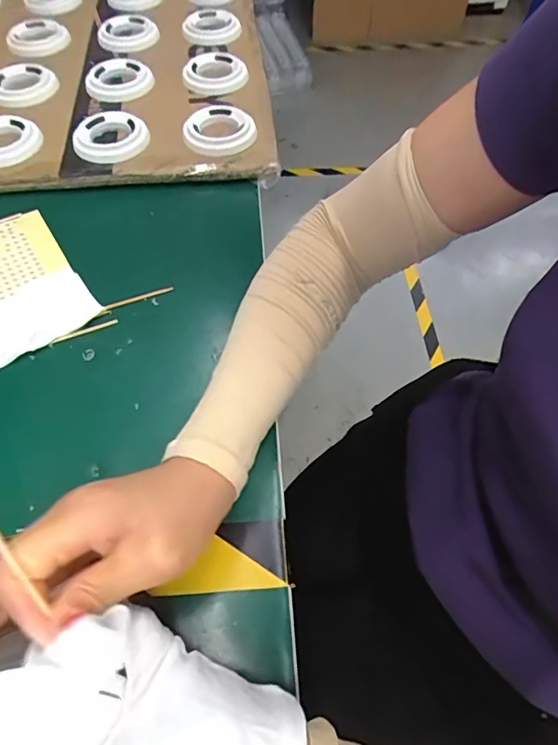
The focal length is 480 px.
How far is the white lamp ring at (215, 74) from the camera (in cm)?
53.3
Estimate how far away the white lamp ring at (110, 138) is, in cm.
46.2
